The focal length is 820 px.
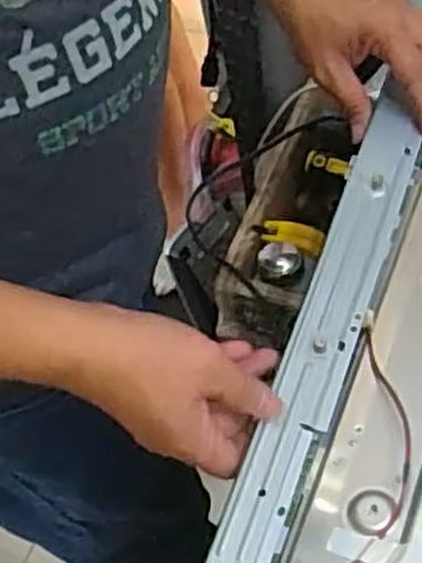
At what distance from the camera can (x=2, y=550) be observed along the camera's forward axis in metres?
1.32

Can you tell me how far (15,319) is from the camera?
1.344ft

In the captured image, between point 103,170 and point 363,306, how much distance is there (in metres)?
0.18

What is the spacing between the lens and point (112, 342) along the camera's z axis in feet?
1.36

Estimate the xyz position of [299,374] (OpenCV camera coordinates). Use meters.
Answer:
(0.054, 0.057, 0.490)

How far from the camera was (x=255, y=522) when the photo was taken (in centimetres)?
44.1

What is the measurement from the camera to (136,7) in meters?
0.49

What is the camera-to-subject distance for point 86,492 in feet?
2.30

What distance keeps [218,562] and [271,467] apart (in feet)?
0.20

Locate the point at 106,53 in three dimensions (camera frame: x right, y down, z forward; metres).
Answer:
(-0.055, -0.122, 0.477)

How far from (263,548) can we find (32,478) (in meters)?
0.28

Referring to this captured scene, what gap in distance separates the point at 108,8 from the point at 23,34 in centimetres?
5.3

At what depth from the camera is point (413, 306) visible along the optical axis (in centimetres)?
52.5

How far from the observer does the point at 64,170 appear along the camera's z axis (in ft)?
1.64

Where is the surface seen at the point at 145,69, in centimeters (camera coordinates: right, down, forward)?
(-3.7, -12.4, 51.5)

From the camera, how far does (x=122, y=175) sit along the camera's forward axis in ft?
1.83

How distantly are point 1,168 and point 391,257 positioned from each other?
251 mm
